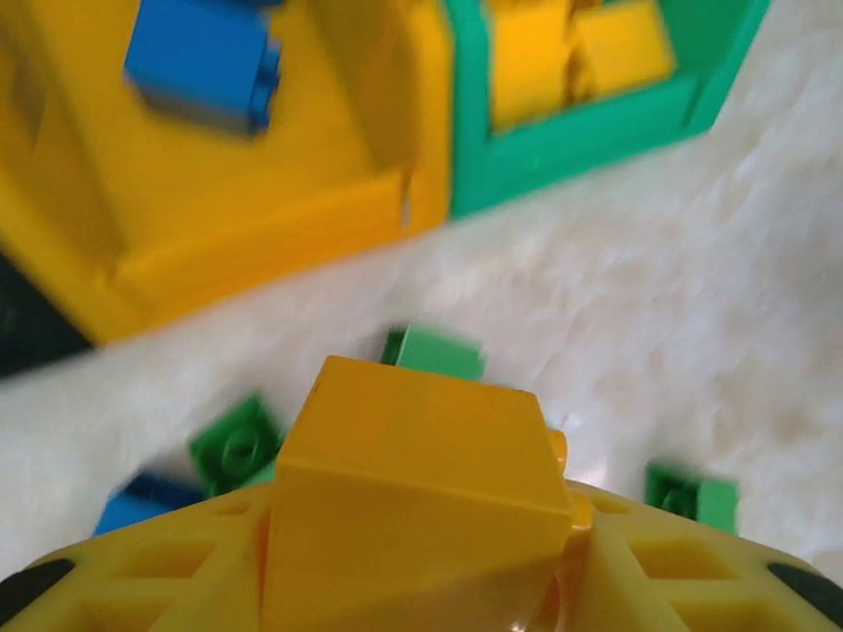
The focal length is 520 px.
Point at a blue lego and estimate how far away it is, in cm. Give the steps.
Pixel: (204, 59)
Edges: (124, 64), (278, 67)
Size in the image = √((278 - 124)² + (67 - 64)²) = 154 px
Physical size ≈ 4.7 cm
Distance from the camera = focal length · physical size / size in the image = 520 · 4.7 / 154 = 15.9 cm
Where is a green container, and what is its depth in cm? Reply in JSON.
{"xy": [580, 138], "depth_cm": 18.6}
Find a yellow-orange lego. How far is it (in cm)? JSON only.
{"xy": [415, 461], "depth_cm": 7.2}
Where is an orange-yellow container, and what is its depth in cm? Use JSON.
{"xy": [250, 237], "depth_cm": 15.8}
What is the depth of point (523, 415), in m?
0.086
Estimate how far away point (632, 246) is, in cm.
23.8
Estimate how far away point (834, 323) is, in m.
0.263
